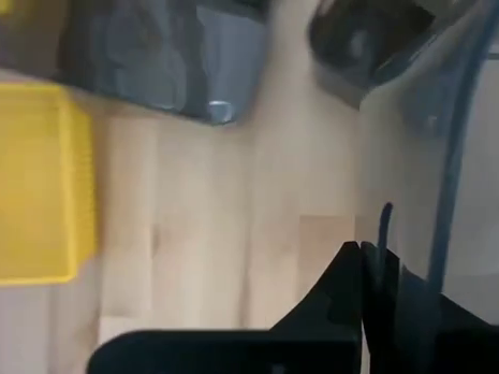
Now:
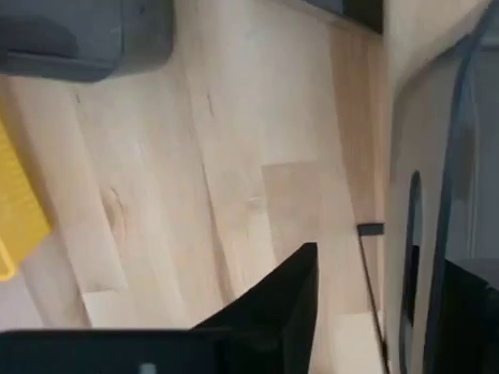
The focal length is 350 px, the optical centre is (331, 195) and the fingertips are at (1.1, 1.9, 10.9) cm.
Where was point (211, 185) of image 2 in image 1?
[253, 229]
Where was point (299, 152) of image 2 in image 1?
[333, 207]
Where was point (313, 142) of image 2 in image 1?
[345, 201]
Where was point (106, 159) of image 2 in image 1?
[170, 193]
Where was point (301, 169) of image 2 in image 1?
[332, 221]
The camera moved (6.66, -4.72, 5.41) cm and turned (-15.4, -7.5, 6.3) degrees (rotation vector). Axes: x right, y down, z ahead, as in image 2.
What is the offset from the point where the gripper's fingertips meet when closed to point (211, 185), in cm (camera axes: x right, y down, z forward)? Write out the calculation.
Match in image 1: (253, 229)
Lens distortion: small
Without the rotation = (253, 229) rotated by (15.4, 7.5, -6.3) degrees = (299, 140)
Parallax in x = 299 - 211 = 88 px
Pixels from centre = 299 - 331 = -32 px
Depth = (focal length * move right - pixels from centre * move ahead) / parallax = (350 * 6.66 - (-32) * 5.41) / 88 = (2331 - (-173.12)) / 88 = 2504.12 / 88 = 28.5 cm
Right of the camera = (x - centre x) * depth / focal length = (211 - 331) * 28.5 / 350 = -9.8 cm
Down from the camera = (y - centre y) * depth / focal length = (185 - 195) * 28.5 / 350 = -0.8 cm
Offset = (right, down, depth) - fingertips = (-9.8, -0.8, 28.5) - (1.1, 1.9, 10.9) = (-10.9, -2.7, 17.6) cm
Would the fingertips close on that exact spot? no
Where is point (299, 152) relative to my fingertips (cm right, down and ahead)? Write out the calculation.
Match in image 1: (333, 207)
Lens distortion: small
Without the rotation = (333, 207) rotated by (15.4, 7.5, -6.3) degrees = (376, 108)
Parallax in x = 376 - 299 = 77 px
Pixels from centre = 376 - 331 = 45 px
Depth = (focal length * move right - pixels from centre * move ahead) / parallax = (350 * 6.66 - 45 * 5.41) / 77 = (2331 - 243.45) / 77 = 2087.55 / 77 = 27.1 cm
Right of the camera = (x - centre x) * depth / focal length = (299 - 331) * 27.1 / 350 = -2.5 cm
Down from the camera = (y - centre y) * depth / focal length = (152 - 195) * 27.1 / 350 = -3.3 cm
Offset = (right, down, depth) - fingertips = (-2.5, -3.3, 27.1) - (1.1, 1.9, 10.9) = (-3.6, -5.2, 16.2) cm
Would the fingertips close on that exact spot? no
